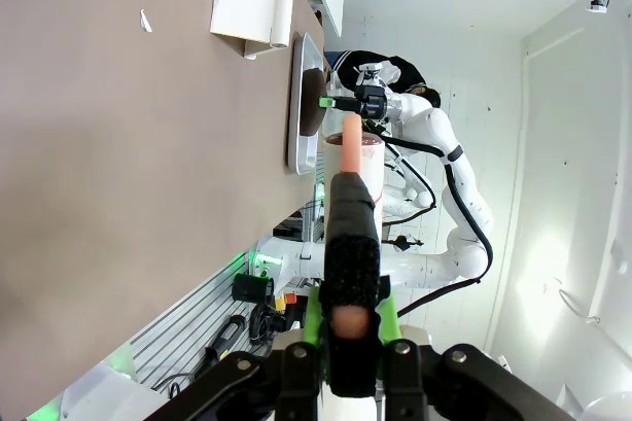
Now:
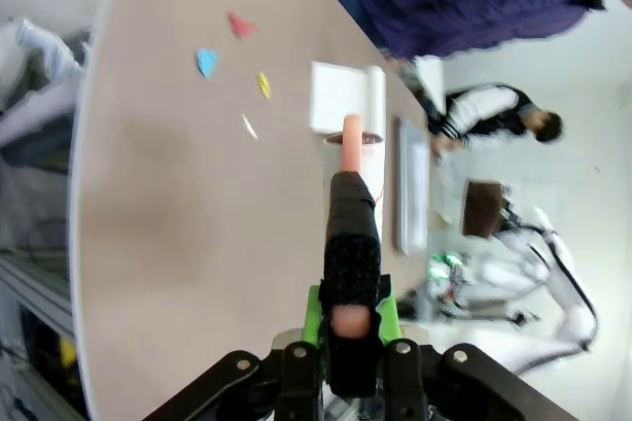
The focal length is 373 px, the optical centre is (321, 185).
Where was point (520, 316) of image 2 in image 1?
[401, 239]
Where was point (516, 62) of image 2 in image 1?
out of view
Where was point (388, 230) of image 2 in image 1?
[282, 148]
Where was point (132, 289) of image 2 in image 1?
[11, 212]
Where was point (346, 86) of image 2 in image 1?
out of view
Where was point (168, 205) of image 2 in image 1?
[51, 108]
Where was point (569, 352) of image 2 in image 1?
[458, 283]
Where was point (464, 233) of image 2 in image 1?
hidden
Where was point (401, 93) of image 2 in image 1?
[304, 9]
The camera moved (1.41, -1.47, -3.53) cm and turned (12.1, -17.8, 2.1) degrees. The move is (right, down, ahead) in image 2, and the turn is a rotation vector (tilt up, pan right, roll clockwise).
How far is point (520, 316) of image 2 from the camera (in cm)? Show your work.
In image 1: (401, 239)
Lens distortion: too large to triangulate
Depth ≈ 231.2 cm
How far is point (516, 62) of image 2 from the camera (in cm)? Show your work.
In image 1: out of view, so can't triangulate
Depth ≈ 312.0 cm
